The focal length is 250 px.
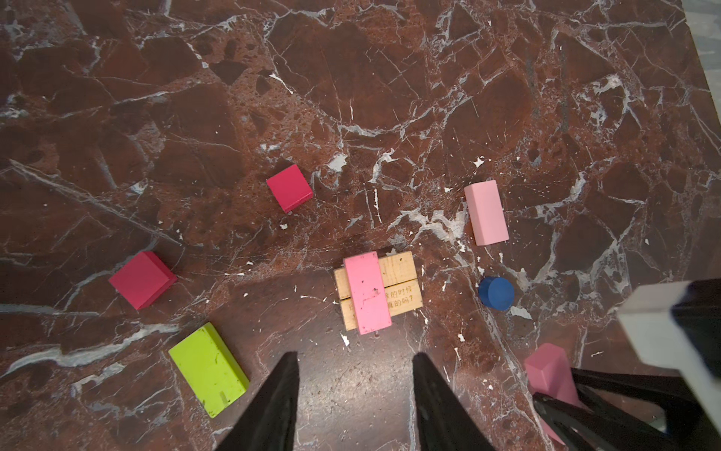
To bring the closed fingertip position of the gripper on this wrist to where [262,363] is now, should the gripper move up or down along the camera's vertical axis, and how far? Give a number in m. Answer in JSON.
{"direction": "down", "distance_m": 0.062}

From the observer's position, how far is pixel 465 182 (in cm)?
27.6

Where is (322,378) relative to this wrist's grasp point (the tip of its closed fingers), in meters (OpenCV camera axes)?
(-0.032, 0.078, 0.133)

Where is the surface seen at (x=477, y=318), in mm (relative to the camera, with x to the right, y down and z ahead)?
(123, 91, 262)

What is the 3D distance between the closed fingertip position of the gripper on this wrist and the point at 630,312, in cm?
13.9

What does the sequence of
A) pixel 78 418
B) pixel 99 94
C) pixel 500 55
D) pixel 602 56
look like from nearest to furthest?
1. pixel 78 418
2. pixel 99 94
3. pixel 500 55
4. pixel 602 56

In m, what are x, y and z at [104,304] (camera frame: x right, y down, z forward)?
(-0.205, 0.060, 0.203)

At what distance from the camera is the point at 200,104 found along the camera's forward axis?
9.16 inches

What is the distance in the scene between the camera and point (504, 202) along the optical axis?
0.927ft

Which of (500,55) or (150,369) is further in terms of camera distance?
(500,55)

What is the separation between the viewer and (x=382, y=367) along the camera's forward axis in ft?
0.78

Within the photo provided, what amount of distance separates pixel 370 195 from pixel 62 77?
281 mm

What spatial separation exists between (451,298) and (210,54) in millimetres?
324

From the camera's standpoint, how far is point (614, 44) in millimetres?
342

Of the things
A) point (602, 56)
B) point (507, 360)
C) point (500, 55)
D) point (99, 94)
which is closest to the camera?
point (99, 94)

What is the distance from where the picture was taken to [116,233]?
20.9 centimetres

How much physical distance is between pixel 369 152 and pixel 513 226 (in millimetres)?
177

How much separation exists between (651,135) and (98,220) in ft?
2.06

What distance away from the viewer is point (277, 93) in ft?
0.81

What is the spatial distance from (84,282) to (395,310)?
10.11 inches

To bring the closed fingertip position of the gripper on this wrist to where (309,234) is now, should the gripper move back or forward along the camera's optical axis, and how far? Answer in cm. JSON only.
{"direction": "forward", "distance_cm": 14.5}

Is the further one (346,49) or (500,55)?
(500,55)

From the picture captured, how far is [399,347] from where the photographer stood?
0.799 ft

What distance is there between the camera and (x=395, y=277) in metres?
0.23

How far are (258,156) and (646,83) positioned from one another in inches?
20.27

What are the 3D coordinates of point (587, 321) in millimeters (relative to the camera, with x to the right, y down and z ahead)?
(259, 102, 286)

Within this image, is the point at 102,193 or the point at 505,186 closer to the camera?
the point at 102,193
